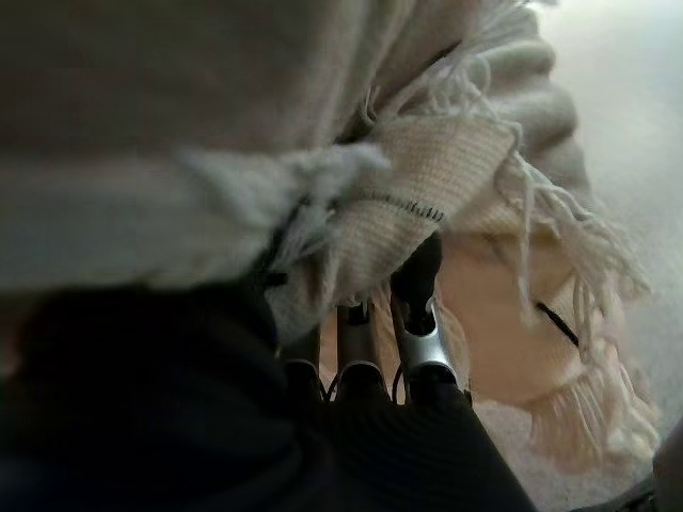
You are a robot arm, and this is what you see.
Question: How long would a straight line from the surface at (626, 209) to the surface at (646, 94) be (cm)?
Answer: approximately 21.9 cm

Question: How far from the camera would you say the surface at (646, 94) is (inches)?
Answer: approximately 18.7 in

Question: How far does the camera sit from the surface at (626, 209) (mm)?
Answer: approximately 385 mm

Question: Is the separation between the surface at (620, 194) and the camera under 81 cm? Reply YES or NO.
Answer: YES

